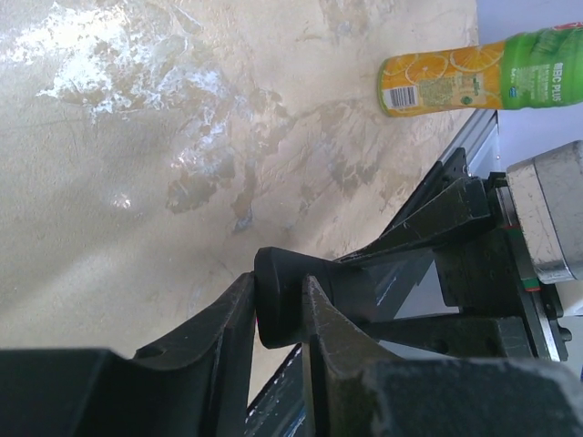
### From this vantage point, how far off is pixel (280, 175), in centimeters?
approximately 29.2 centimeters

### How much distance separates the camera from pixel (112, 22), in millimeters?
approximately 187 millimeters

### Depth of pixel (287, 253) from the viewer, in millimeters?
approximately 163 millimeters

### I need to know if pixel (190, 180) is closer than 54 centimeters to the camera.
yes

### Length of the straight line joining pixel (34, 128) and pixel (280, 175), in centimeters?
approximately 16.7 centimeters

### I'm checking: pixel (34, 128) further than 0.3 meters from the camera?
no

